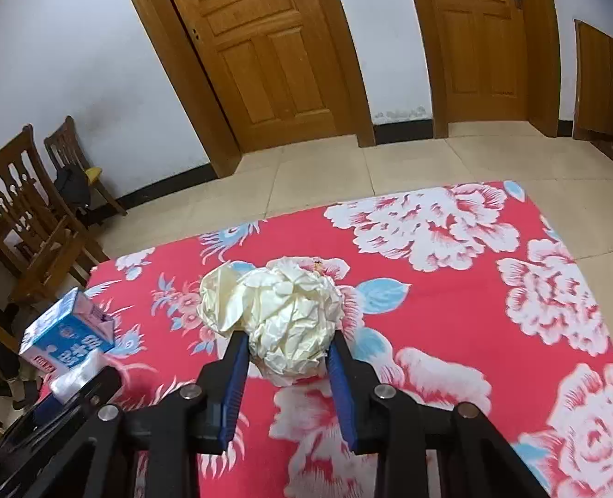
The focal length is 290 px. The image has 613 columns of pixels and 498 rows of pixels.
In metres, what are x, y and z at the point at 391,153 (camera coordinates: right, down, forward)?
(0.458, -0.514, 1.415)

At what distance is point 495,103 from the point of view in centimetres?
138.6

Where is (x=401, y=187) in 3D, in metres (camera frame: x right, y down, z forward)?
(0.421, -0.272, 1.188)

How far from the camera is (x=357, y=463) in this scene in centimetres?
12.1

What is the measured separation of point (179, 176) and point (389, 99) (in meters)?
1.377

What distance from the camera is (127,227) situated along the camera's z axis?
1.694 metres

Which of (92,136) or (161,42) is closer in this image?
(161,42)

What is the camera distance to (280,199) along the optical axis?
4.478ft

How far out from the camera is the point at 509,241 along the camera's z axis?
19.7 centimetres

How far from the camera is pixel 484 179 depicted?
109.4cm

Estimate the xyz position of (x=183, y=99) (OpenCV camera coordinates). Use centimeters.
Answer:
(-67.8, -86.4, 134.3)

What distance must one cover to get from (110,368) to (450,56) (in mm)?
1914

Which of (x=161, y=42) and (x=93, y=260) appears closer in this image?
(x=161, y=42)

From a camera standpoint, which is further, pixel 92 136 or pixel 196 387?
pixel 92 136

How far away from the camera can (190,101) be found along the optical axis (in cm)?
136.4

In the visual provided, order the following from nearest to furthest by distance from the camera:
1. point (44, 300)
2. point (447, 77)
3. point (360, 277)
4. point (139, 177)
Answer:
point (360, 277), point (44, 300), point (447, 77), point (139, 177)

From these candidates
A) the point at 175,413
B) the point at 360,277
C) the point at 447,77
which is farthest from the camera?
the point at 447,77

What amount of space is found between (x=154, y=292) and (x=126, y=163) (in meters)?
1.840

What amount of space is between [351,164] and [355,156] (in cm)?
8.4

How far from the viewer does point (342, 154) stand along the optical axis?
5.008 feet

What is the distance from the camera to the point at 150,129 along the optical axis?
145.3 centimetres

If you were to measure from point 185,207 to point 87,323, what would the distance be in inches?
60.52

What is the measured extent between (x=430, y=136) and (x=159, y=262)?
1580mm
